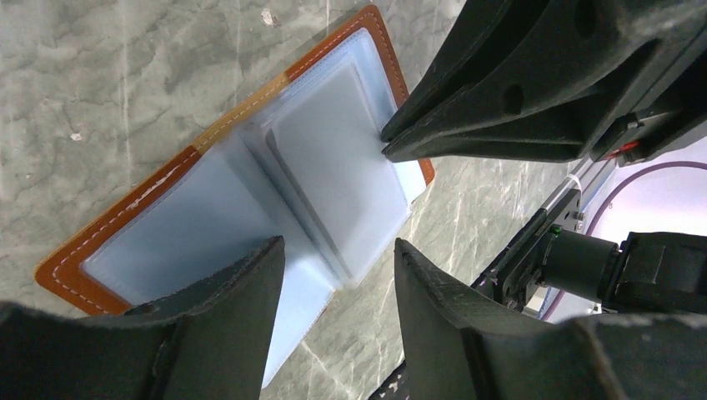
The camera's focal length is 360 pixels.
distance camera to the point at (303,314): 16.5 cm
the point at (156,230) distance from the point at (202,197): 1.8 cm
the point at (592,212) z distance from camera: 52.2 cm
line length the point at (122,162) to the point at (375,21): 11.9 cm
camera-to-point at (122,162) distance: 11.1 cm
